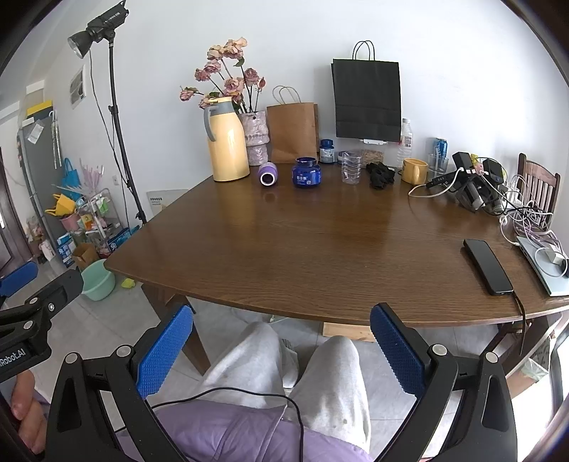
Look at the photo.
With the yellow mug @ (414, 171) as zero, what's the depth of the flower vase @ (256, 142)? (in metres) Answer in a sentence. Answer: It's 0.239 m farther away.
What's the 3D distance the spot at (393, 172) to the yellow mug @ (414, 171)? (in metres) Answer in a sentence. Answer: The distance is about 0.078 m.
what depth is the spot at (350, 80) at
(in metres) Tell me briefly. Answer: Maybe 0.613 m.
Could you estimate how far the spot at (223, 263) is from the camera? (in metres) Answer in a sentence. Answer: The depth is 0.378 m.
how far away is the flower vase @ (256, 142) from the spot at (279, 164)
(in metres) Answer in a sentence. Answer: They're about 0.137 m apart.
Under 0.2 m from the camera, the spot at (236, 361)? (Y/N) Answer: N
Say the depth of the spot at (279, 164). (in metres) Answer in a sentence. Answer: The spot at (279, 164) sits about 0.908 m away.
